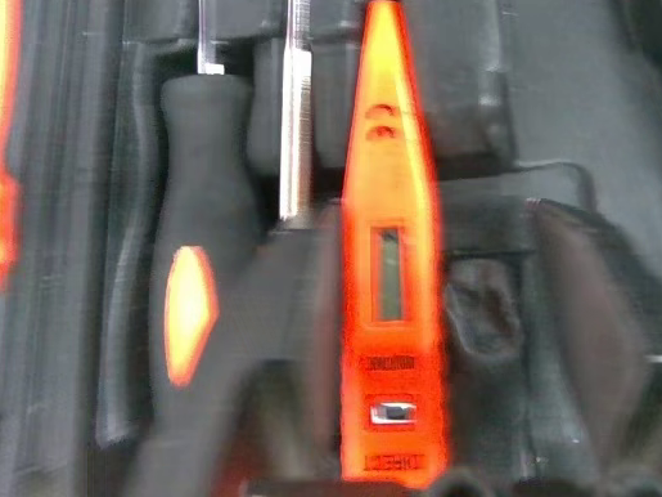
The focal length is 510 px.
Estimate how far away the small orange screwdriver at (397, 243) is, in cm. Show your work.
Real span ≈ 1.7 cm
Edges: (345, 243), (440, 243)
Span in the image = 440 − 345 = 95 px
Distance = focal length × real span / span in the image = 510 × 1.7 / 95 = 9.1 cm
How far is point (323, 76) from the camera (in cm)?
10.8
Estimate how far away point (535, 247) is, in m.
0.106
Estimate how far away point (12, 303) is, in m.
0.101
